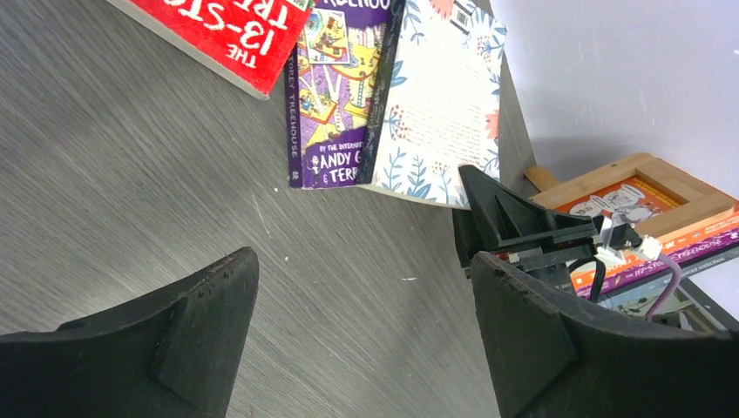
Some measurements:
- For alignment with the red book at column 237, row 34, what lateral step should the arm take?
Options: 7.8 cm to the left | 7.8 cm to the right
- 7.8 cm to the left
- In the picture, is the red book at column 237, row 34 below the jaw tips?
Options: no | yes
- no
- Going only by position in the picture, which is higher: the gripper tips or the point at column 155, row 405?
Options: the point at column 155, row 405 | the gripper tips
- the gripper tips
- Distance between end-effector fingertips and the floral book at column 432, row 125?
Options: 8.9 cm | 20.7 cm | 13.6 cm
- 20.7 cm
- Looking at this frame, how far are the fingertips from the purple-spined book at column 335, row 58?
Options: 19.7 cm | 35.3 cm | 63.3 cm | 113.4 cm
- 19.7 cm
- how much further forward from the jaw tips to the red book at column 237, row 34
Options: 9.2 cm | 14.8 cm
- 14.8 cm
